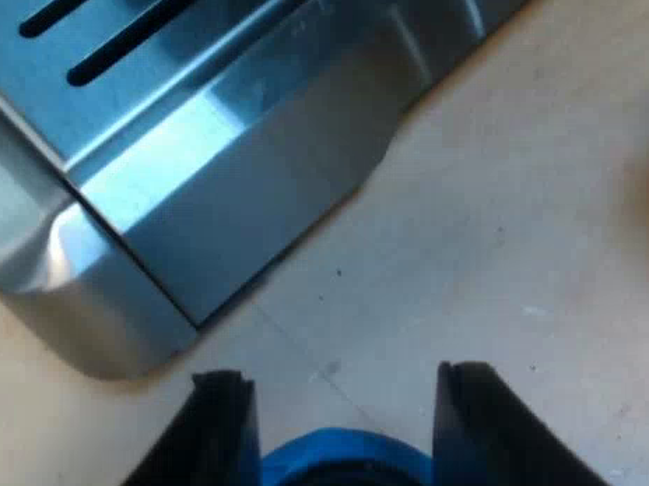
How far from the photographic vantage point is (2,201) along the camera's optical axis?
152 millimetres

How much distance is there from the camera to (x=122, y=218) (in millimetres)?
150

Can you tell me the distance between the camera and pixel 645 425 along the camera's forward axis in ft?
0.59

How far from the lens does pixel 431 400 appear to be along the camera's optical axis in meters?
0.19

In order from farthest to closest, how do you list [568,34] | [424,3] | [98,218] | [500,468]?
1. [568,34]
2. [424,3]
3. [98,218]
4. [500,468]

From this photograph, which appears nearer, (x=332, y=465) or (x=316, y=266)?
(x=332, y=465)

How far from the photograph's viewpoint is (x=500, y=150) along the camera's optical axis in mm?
209

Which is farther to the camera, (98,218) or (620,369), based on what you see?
(620,369)

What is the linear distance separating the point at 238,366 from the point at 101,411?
0.03 metres

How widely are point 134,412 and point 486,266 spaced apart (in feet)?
0.28

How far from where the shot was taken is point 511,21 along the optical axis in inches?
8.83

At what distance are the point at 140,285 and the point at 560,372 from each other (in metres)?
0.09

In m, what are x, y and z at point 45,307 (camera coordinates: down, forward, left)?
(0.012, 0.154, 0.050)

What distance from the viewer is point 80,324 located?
15.8 cm

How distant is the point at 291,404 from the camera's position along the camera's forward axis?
18.8 cm

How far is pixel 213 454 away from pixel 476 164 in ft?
0.44

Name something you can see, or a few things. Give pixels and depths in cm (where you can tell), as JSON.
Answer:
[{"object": "steel espresso machine", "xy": [210, 101], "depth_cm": 15.7}, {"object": "pale wooden table", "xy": [532, 240], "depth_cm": 19.9}, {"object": "round blue tamper", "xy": [336, 457]}]

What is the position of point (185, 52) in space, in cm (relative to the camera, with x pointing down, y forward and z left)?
(-3.6, 15.9, 2.6)
